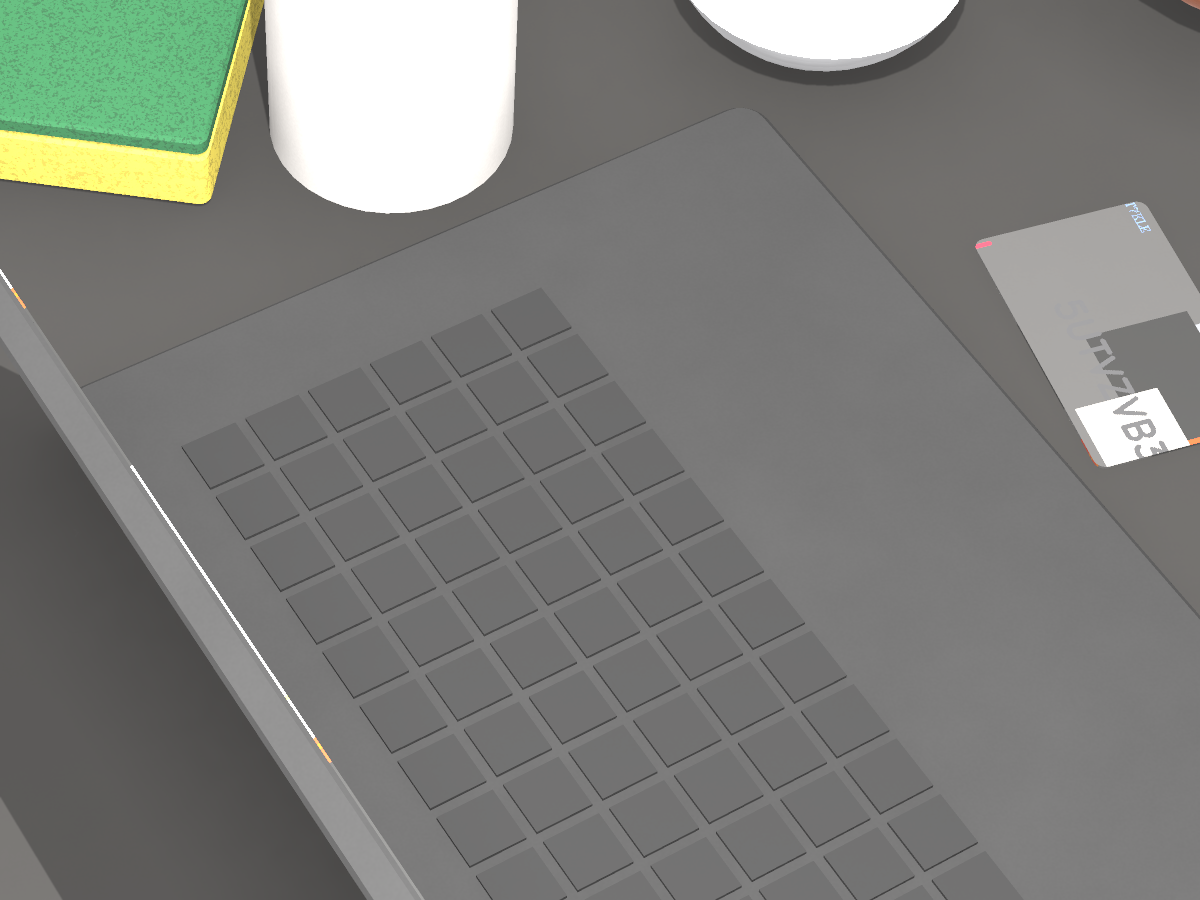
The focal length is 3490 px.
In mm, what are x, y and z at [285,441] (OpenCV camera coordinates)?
(-83, -2, 923)

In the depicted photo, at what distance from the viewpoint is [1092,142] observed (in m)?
1.021

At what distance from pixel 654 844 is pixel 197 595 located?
22.5 cm

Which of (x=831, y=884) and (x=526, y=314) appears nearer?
(x=831, y=884)

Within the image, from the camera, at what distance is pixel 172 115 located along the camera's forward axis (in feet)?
3.194

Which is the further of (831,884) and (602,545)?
(602,545)

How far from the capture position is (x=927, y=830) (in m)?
0.858

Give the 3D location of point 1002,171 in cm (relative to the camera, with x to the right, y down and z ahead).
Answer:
(11.7, -8.1, 101.2)

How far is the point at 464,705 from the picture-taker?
2.867 feet

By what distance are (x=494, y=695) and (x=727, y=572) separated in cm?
7.2

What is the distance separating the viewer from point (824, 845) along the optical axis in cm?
85.5

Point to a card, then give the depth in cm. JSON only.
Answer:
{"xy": [1107, 327], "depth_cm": 97.6}

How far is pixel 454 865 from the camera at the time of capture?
84.6 cm

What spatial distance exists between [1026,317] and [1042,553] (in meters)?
0.091

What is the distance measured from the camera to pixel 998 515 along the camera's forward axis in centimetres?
92.0

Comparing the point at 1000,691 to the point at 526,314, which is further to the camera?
the point at 526,314

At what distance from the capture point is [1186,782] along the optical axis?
0.871 meters

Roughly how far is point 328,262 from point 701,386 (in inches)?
4.55
